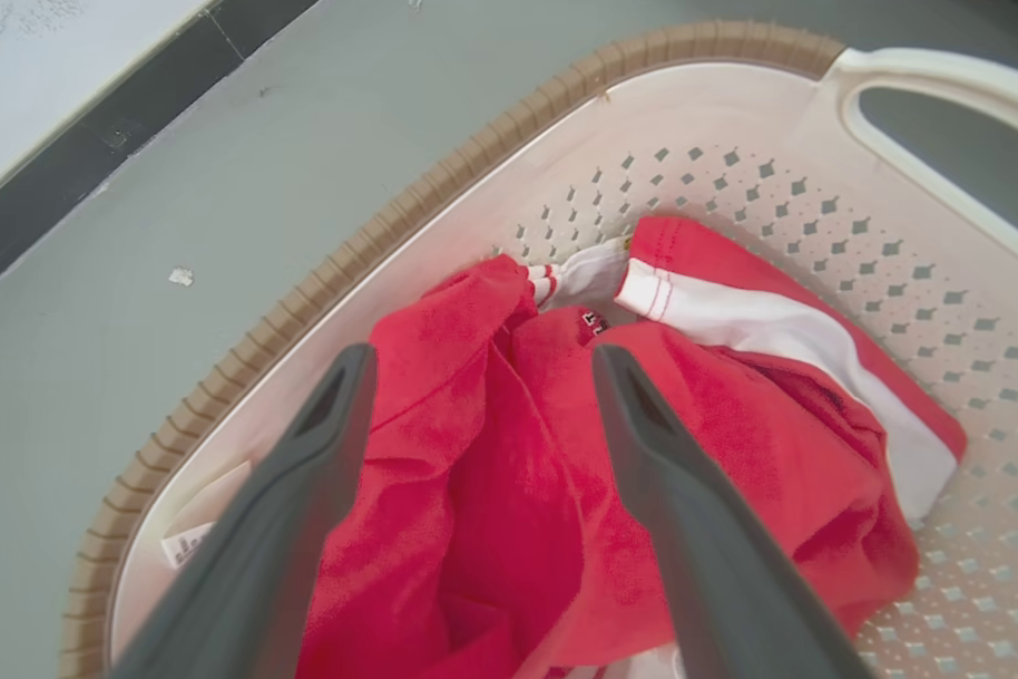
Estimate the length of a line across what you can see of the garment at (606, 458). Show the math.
True size ≈ 13.7 cm
Opposite edges: (566, 266), (646, 650)
Apparent size = √((646 - 566)² + (650 - 266)²) = 392 px
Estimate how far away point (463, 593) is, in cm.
14.7
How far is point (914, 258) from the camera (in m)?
0.173
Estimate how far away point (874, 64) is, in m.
0.146
